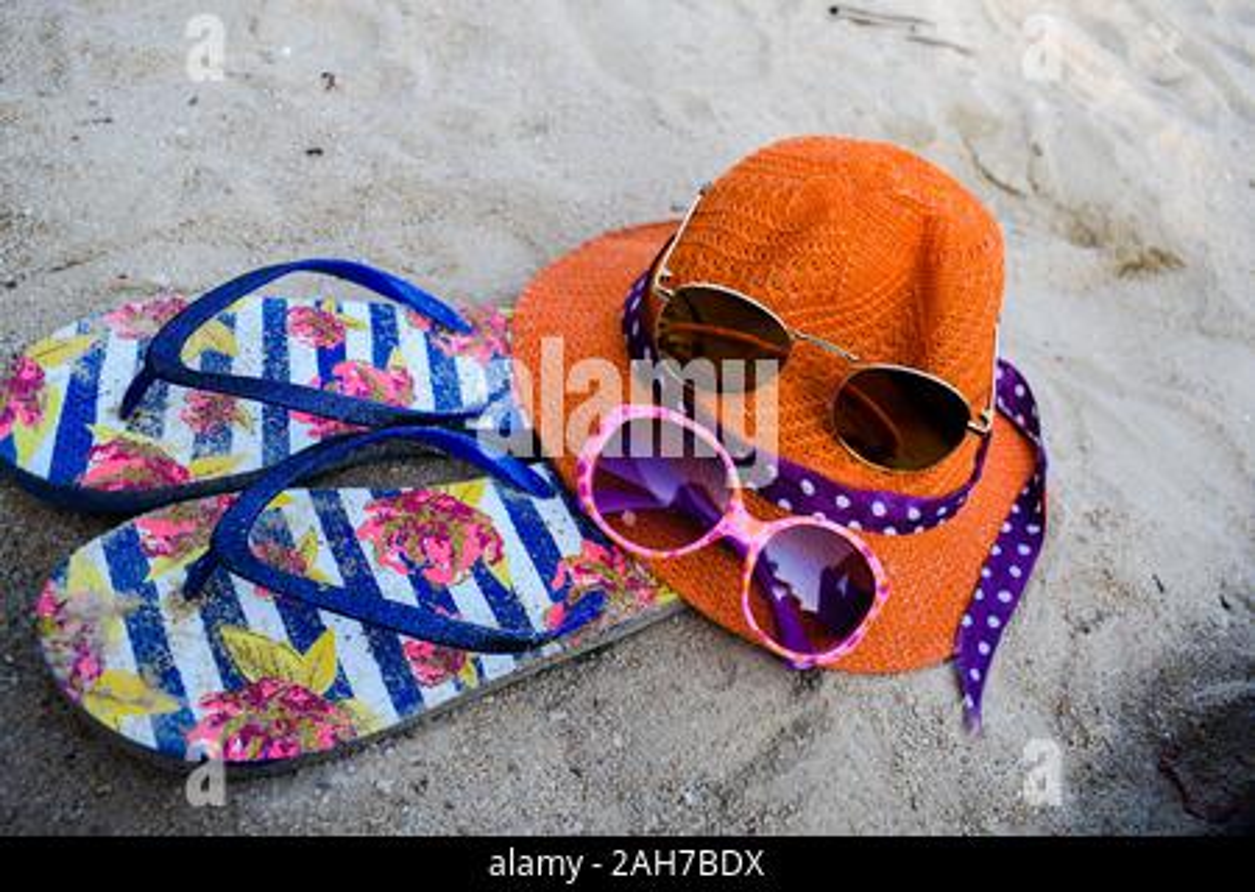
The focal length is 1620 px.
Operator: How wide is the flip flop seen at [333, 606] where the fingers would close on it? (in centimeters) Roughly is fine.
Robot: 11 cm.
Operator: How wide is the brown tinted lens seen at [899, 419] where the fingers would close on it? (in centimeters) Roughly is fine.
Robot: 5 cm.
Operator: Could you tell me how long the pink round sunglasses seen at [704, 508] is in the real world? (in centimeters) Roughly is fine.
Robot: 13 cm.
Operator: What's the 3D distance the brown tinted lens seen at [899, 419] to the aviator sunglasses seen at [762, 349]? (in centimeters) Roughly is fine.
Robot: 6 cm.
Operator: The aviator sunglasses seen at [762, 349] — how long is it? (in centimeters) Roughly is fine.
Robot: 14 cm.
